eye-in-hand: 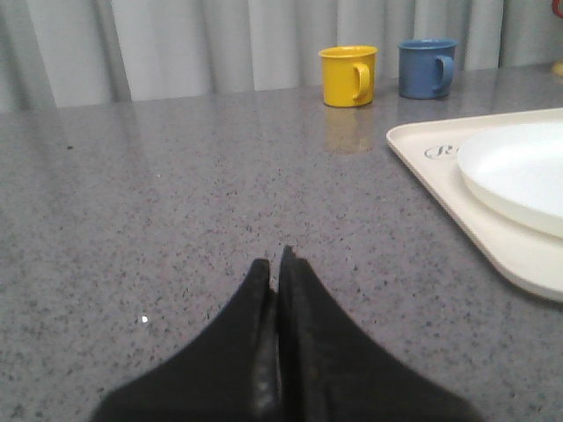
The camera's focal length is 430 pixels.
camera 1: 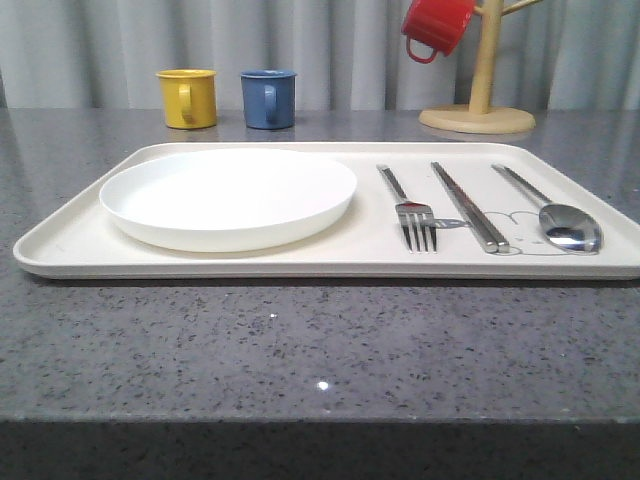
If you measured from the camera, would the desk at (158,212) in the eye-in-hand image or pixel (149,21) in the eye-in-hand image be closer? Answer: That would be the desk at (158,212) in the eye-in-hand image.
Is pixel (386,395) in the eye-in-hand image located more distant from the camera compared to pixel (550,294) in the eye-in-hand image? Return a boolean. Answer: false
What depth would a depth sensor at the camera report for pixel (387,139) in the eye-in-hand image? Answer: It's roughly 413 mm from the lens.
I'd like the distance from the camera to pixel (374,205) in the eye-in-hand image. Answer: Somewhere near 323 mm.
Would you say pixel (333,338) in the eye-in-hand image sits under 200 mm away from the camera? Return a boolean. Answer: true
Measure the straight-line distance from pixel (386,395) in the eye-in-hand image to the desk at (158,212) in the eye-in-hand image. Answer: About 301 mm, straight-line.
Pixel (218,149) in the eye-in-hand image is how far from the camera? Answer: The camera is 459 mm from pixel (218,149) in the eye-in-hand image.
